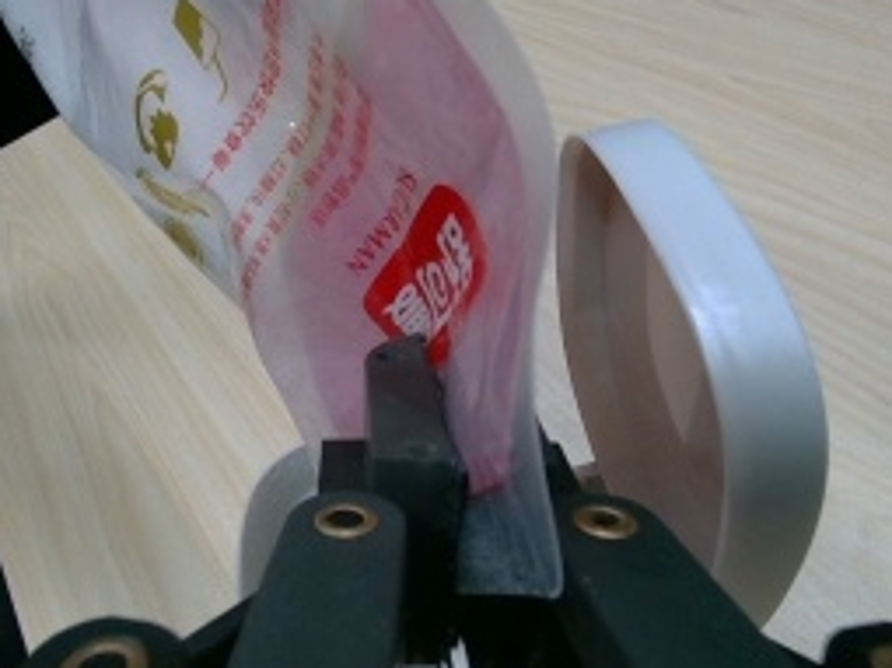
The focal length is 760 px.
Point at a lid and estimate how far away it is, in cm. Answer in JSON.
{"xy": [704, 299], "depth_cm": 8.9}
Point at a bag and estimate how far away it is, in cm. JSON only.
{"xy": [288, 78], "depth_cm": 11.2}
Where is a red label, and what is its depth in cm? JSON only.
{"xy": [421, 292], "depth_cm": 10.4}
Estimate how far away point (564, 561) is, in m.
0.07
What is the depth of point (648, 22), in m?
0.45
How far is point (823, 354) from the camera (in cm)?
28.2
